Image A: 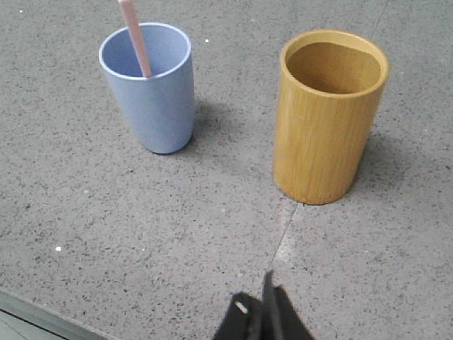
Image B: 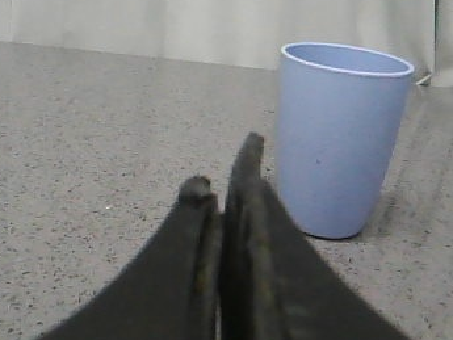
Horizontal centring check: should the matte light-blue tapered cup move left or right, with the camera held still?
Left
